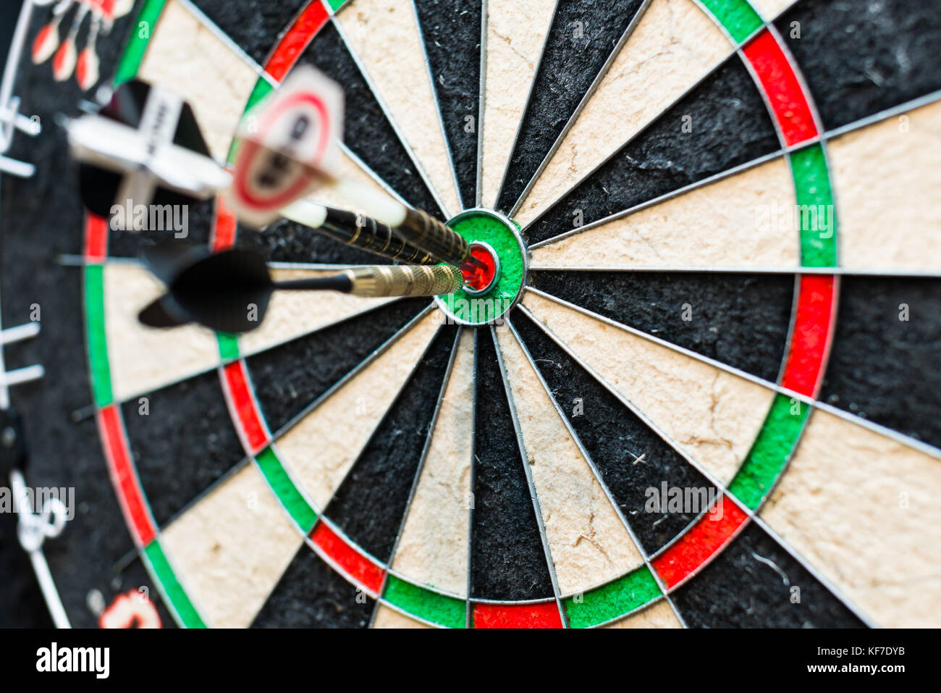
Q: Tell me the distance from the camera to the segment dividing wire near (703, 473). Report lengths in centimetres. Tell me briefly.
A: Depth: 25.8 centimetres.
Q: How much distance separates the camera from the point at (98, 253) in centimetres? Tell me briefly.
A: That's 35.7 centimetres.
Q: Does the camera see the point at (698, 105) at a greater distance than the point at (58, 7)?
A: nope
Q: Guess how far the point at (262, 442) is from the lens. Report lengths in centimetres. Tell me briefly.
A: 32.4 centimetres or so.
